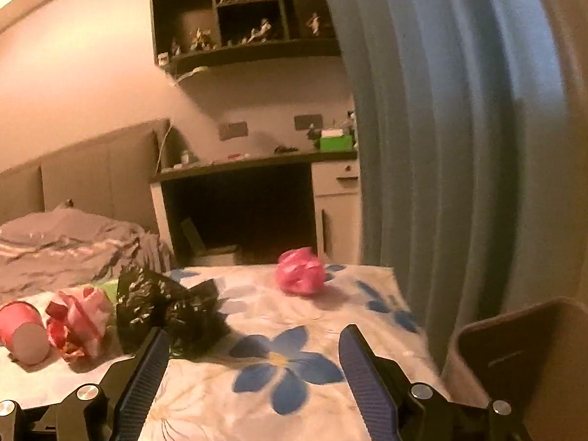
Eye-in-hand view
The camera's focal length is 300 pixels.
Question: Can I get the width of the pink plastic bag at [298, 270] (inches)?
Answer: About 2.3 inches

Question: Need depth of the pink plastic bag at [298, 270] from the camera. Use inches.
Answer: About 13.2 inches

